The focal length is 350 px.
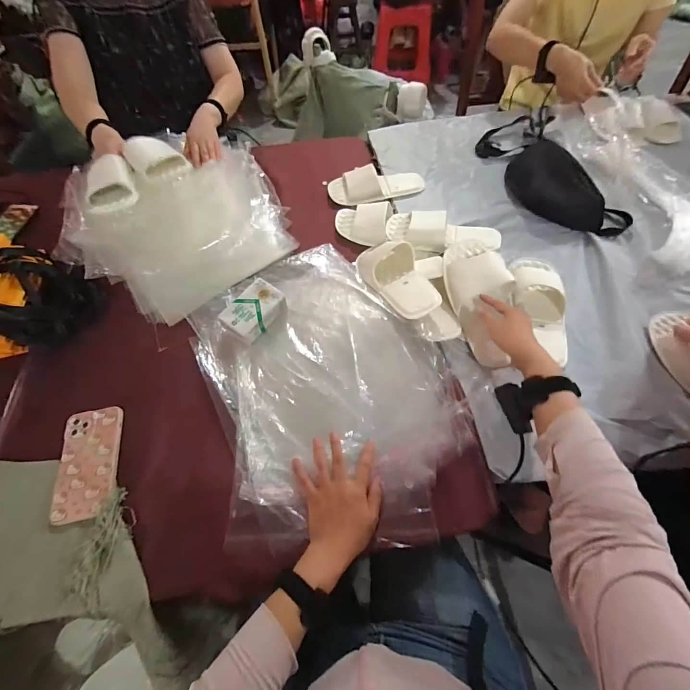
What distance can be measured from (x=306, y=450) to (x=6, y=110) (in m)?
1.696

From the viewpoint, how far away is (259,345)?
0.612 metres

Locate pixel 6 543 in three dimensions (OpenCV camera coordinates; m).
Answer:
(-0.433, 0.254, 0.446)

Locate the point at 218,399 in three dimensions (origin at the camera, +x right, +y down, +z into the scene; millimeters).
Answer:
(-203, 88, 561)

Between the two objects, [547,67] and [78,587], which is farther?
[547,67]

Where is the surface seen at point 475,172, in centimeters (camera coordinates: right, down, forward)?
(31.4, -41.4, 83.6)

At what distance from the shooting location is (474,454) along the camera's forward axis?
50.9cm

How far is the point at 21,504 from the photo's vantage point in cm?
46.9

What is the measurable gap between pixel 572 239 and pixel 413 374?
46.2cm

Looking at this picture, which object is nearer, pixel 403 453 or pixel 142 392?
pixel 403 453

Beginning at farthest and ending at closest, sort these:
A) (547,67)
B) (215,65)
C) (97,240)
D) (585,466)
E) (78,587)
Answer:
(215,65), (547,67), (97,240), (78,587), (585,466)

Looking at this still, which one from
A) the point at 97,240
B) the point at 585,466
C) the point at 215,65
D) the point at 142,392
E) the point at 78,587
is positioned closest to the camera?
the point at 585,466

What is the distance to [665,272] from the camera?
648 mm

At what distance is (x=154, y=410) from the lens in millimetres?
559

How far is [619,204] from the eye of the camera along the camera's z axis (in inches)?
29.39

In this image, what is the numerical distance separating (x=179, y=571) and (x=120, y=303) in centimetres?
46.2

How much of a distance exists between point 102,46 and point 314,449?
3.477 feet

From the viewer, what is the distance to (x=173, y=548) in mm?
473

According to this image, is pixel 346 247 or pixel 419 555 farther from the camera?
pixel 346 247

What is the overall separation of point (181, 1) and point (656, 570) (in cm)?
134.0

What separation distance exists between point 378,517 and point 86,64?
1172mm

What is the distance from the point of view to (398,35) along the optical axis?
76.29 inches

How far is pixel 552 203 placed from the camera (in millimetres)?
763
